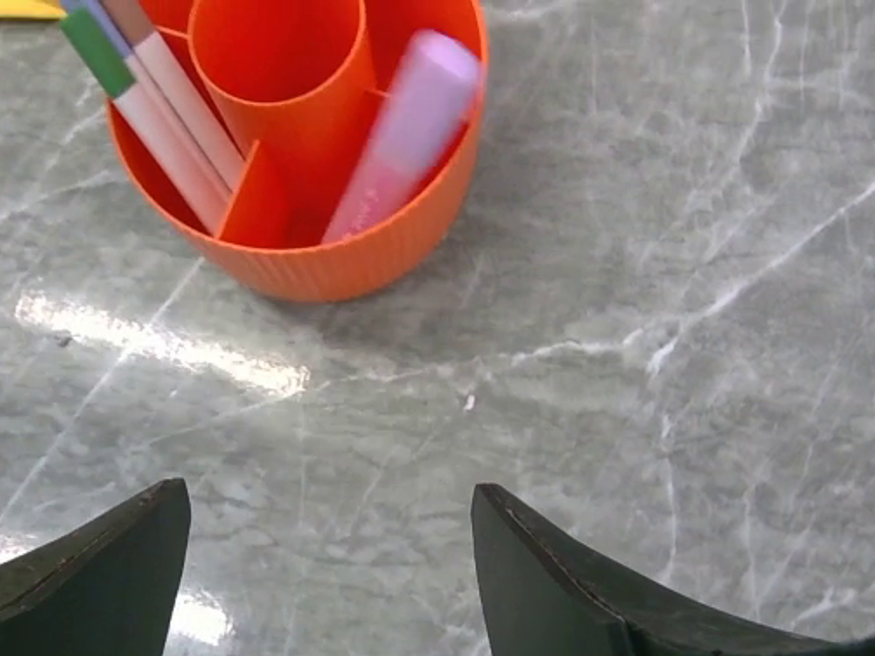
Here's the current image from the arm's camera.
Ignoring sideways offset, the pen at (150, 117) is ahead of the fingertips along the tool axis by 173 mm.
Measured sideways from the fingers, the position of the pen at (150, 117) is 73 mm left.
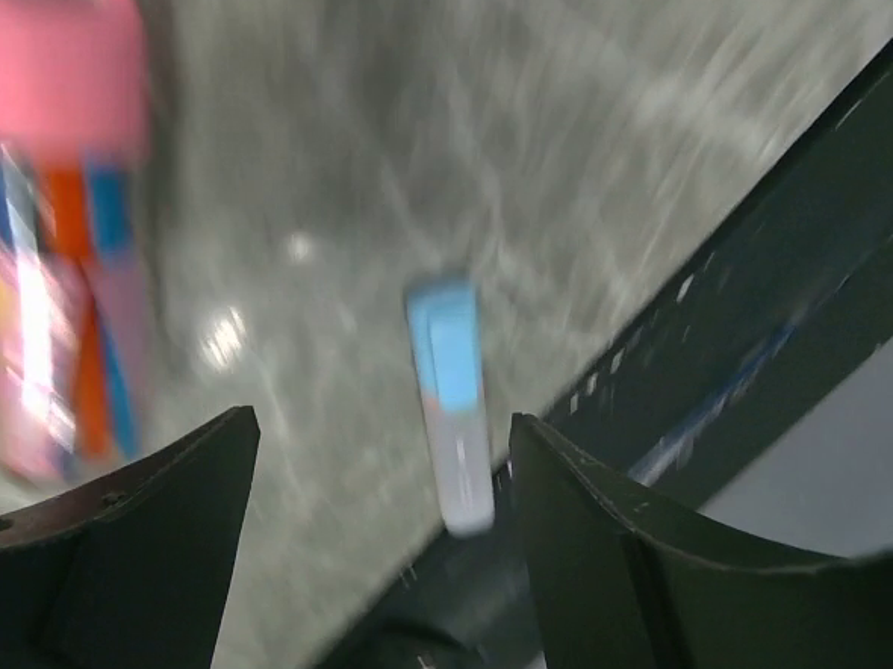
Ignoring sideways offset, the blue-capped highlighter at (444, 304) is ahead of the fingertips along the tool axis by 58 mm.
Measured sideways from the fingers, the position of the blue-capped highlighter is 18 mm right.
